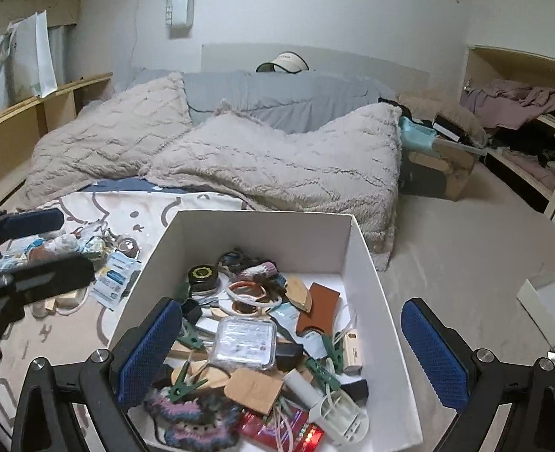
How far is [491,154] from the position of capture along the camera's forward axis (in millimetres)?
911

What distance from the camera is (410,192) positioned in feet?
2.305

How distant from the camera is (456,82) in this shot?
3.311ft

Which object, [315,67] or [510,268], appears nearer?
[510,268]

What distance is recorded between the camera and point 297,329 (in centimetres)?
29.8

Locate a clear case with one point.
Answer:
(245,341)

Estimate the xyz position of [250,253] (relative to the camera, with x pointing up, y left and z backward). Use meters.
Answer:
(-0.042, 0.041, -0.404)

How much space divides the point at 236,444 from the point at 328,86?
1.007m

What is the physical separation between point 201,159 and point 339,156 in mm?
337

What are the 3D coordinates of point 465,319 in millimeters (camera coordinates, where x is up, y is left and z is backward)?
(-161, -321, -343)

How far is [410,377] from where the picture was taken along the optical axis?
0.277 meters

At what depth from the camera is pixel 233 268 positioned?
0.365m

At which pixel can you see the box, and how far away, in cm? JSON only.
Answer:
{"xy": [358, 256], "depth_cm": 33.2}

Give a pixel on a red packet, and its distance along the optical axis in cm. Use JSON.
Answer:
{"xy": [286, 433], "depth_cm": 19.9}

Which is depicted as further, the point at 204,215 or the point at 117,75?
the point at 117,75

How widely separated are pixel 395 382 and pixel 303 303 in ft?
0.513

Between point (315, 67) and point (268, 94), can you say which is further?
point (315, 67)

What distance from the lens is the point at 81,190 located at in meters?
0.621

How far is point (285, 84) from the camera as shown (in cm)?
85.5

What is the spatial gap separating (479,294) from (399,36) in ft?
3.963

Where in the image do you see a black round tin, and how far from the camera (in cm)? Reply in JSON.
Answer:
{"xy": [203, 273], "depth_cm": 38.7}
